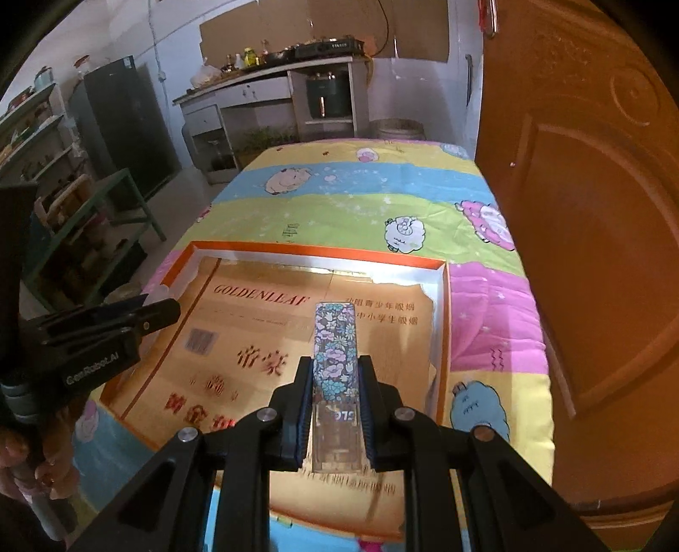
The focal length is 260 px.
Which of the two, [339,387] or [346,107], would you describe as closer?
[339,387]

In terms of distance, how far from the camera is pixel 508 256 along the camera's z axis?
0.895ft

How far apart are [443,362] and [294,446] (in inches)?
5.61

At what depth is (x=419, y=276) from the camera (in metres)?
0.245

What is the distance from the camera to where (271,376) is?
0.663 feet

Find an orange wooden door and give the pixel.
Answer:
(595, 212)

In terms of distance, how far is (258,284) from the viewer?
0.276 metres

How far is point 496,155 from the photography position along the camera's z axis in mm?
506

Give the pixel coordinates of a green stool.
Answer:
(115, 182)

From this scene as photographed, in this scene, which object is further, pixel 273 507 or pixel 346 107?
pixel 346 107

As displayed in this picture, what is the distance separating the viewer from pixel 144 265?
123.2cm

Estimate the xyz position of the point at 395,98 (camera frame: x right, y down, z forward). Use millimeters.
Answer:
(376, -1206, 1441)

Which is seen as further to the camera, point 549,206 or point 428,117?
point 428,117

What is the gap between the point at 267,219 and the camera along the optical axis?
367 millimetres

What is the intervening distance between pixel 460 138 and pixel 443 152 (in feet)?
4.560

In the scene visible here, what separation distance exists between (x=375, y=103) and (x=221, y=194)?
1.531m

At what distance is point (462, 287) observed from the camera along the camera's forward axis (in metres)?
0.247

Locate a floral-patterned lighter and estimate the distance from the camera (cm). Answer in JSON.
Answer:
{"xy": [334, 353], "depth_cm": 11.1}

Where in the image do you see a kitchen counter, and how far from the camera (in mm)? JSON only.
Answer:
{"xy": [271, 76], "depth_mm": 1090}

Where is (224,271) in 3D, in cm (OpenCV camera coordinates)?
(-13.9, -0.8, 29.6)

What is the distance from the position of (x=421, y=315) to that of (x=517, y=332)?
0.102 m
